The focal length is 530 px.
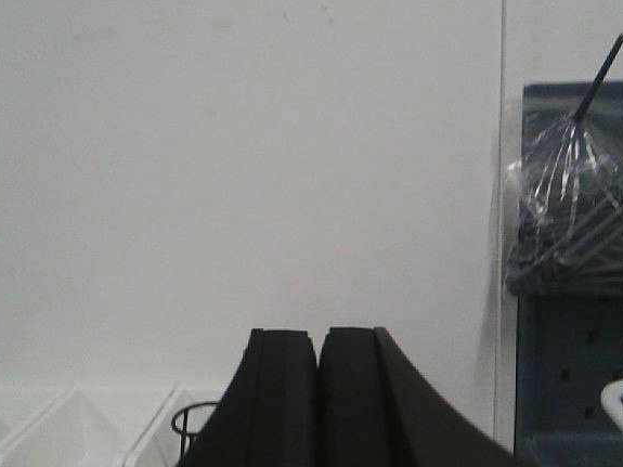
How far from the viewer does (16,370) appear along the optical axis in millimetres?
835

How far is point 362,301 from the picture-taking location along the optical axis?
782 millimetres

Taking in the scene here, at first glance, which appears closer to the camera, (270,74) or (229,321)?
(270,74)

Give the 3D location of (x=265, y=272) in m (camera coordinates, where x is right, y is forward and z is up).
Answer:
(-0.066, 0.783, -0.057)

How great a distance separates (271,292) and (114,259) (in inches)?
9.27

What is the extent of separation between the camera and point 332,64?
0.73 meters

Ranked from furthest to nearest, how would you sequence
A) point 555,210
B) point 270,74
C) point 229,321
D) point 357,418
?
point 229,321, point 270,74, point 555,210, point 357,418

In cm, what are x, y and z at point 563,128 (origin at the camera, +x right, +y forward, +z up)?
(33.1, 70.4, 13.8)

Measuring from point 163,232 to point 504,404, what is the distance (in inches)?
21.82

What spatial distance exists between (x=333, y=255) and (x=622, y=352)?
0.42m

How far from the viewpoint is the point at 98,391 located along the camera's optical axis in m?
0.83

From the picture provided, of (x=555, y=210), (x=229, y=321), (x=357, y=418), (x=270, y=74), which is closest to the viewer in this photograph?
(x=357, y=418)

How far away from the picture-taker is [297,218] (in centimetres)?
76.8

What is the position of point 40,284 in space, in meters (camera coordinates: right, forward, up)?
(-0.402, 0.807, -0.076)

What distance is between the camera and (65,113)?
0.76 m

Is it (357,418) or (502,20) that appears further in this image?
(502,20)

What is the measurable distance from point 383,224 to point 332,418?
26.97 inches

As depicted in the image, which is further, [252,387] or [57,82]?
[57,82]

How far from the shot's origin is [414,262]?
0.77 metres

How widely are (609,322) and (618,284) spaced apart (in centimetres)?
9.3

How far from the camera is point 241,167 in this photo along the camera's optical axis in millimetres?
760

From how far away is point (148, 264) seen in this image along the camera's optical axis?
0.79 metres

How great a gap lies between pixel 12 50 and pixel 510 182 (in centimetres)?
70.8
